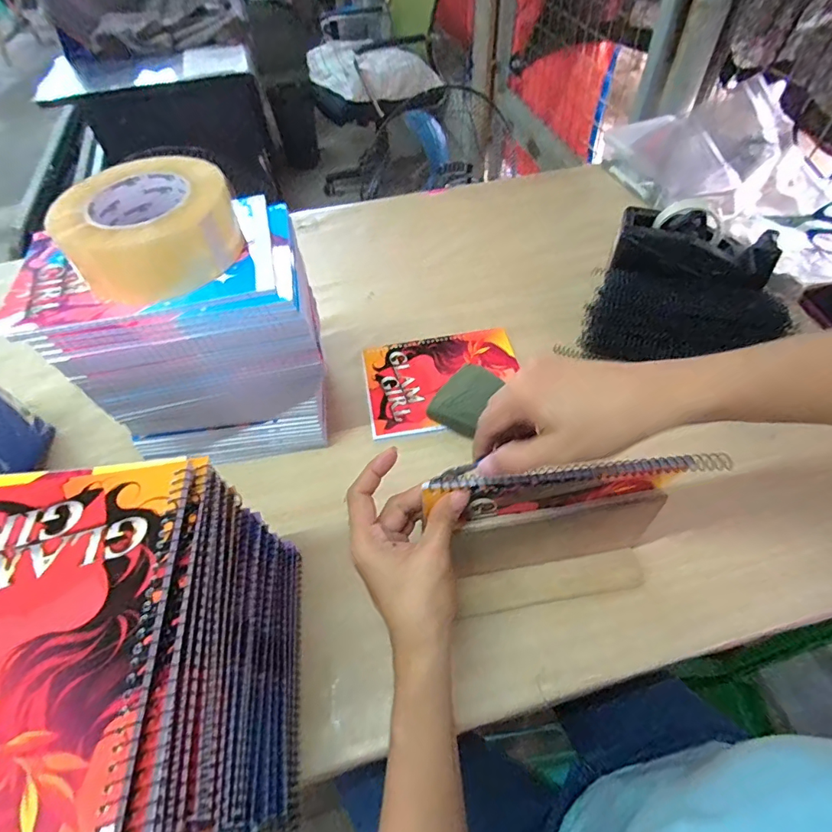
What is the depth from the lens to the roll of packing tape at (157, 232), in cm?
36.7
